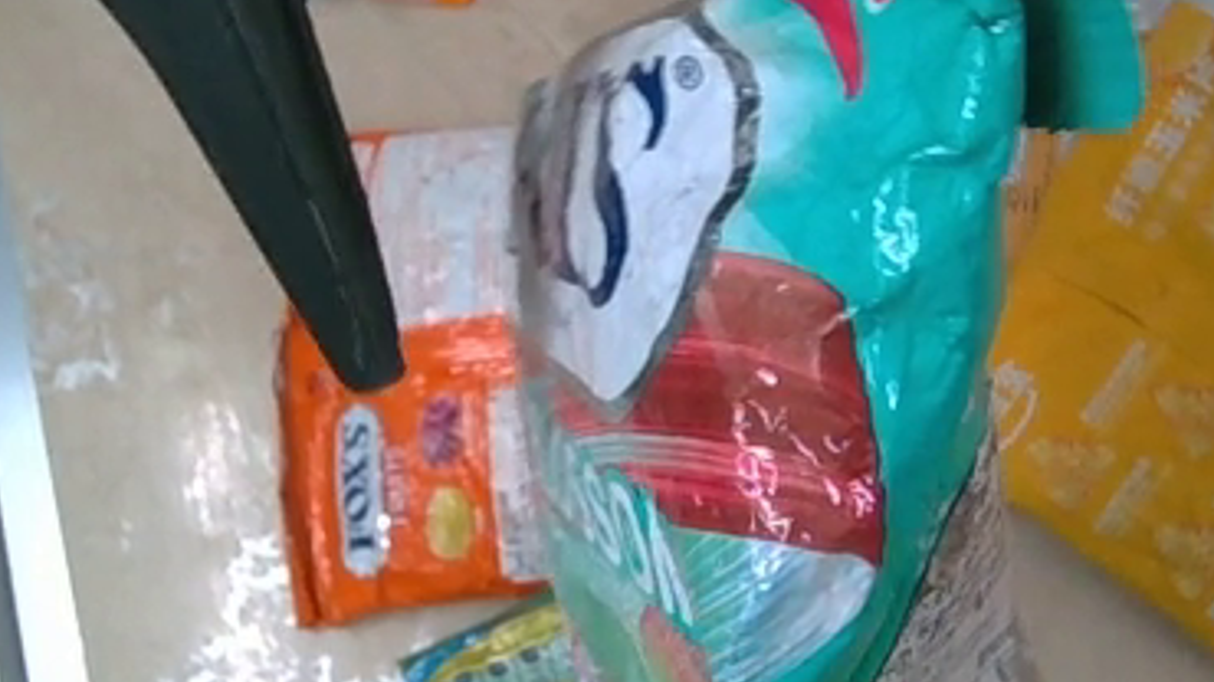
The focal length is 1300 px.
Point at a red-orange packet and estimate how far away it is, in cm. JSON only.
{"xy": [405, 477], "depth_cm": 32.7}
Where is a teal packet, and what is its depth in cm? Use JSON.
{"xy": [759, 273], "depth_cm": 8.7}
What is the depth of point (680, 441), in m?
0.090
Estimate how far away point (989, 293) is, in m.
0.088
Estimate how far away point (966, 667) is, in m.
0.111
